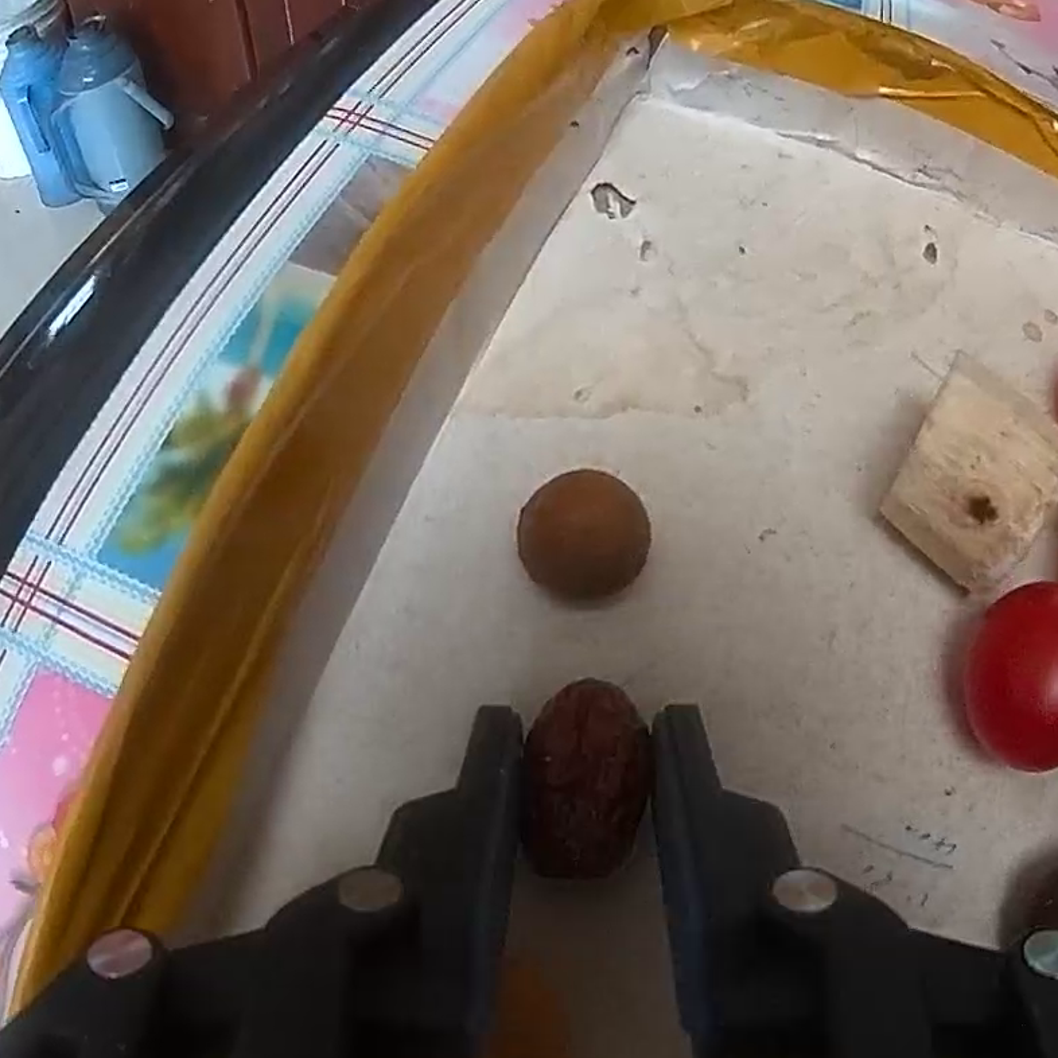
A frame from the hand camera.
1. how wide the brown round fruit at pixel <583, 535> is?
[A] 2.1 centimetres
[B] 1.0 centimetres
[A] 2.1 centimetres
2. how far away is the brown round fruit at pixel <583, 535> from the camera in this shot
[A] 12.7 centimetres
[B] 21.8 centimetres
[A] 12.7 centimetres
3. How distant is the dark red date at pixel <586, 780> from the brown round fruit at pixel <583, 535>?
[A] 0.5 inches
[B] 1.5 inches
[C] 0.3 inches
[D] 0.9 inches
[B] 1.5 inches
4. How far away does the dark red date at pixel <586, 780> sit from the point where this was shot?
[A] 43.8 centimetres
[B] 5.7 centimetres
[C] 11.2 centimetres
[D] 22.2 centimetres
[C] 11.2 centimetres
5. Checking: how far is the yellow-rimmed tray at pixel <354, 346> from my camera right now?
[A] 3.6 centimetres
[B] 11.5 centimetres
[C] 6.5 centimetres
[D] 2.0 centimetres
[B] 11.5 centimetres
